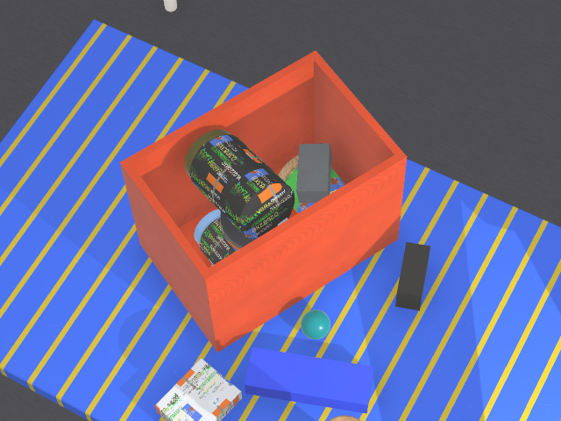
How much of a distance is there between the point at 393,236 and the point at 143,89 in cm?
44.8

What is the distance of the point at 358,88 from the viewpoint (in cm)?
291.9

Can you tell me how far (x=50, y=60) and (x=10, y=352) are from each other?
127.0 centimetres

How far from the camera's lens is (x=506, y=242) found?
1.886 metres

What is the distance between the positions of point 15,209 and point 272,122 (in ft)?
1.298

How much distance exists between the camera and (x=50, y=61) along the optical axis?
9.756 feet

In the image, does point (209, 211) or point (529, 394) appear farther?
point (209, 211)

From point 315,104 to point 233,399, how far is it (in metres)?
0.418

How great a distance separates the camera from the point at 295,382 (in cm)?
175.8

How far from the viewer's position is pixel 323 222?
1.700 metres

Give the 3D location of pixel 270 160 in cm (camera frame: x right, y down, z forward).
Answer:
(-1.4, -7.0, 191.7)

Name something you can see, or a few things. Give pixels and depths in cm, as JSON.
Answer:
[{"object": "block", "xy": [308, 380], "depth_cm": 176.0}]

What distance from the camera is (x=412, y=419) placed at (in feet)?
5.783

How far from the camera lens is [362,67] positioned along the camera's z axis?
294.5cm

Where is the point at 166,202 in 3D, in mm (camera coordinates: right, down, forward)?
(-154, -11, 1830)

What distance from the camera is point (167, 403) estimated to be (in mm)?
1755

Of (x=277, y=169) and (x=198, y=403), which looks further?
(x=277, y=169)

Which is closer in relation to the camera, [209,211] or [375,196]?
[375,196]
